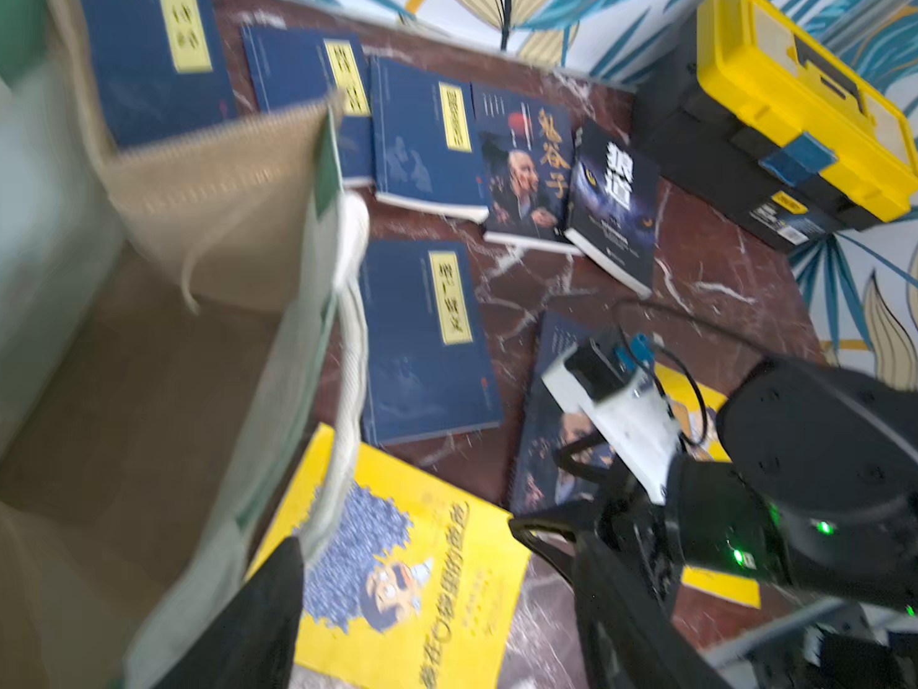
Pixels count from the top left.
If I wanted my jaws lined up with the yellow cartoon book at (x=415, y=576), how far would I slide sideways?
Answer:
Left by 0.7 in.
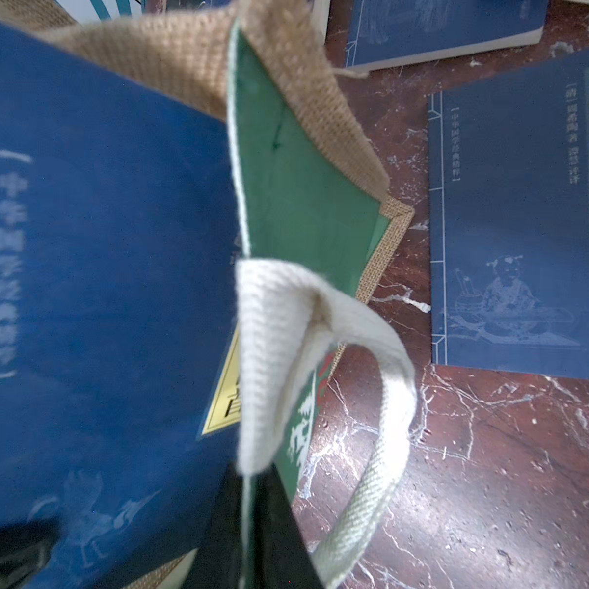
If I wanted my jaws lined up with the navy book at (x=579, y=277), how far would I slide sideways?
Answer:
Right by 7.7 in.
